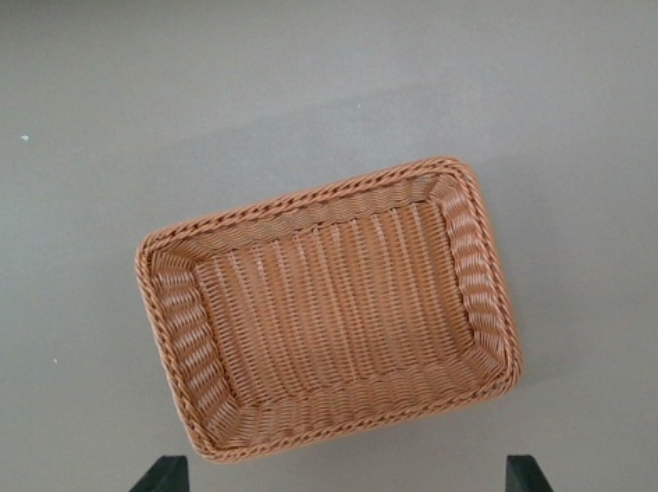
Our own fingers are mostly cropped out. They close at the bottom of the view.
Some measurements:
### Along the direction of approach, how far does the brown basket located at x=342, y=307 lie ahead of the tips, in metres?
0.416 metres

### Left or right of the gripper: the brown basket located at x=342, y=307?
left

